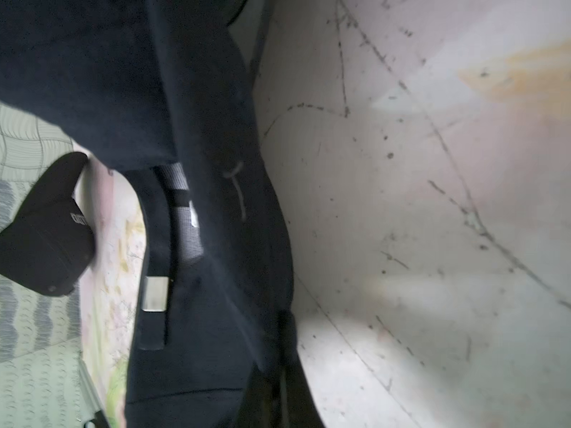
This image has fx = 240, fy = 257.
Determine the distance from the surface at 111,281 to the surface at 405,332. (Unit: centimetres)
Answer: As the crow flies, the surface at 111,281 to the surface at 405,332 is 41.3 cm.
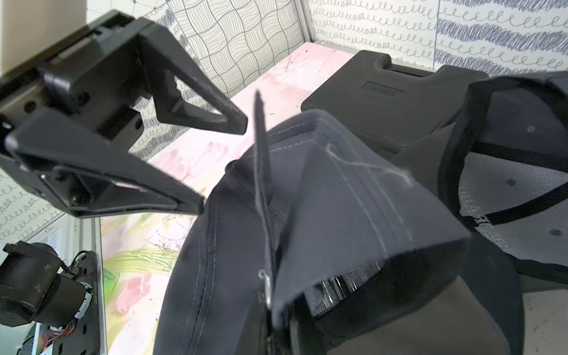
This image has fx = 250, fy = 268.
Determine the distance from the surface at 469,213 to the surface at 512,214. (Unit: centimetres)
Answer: As the crow flies, the surface at 469,213 to the surface at 512,214 is 4.5 cm.
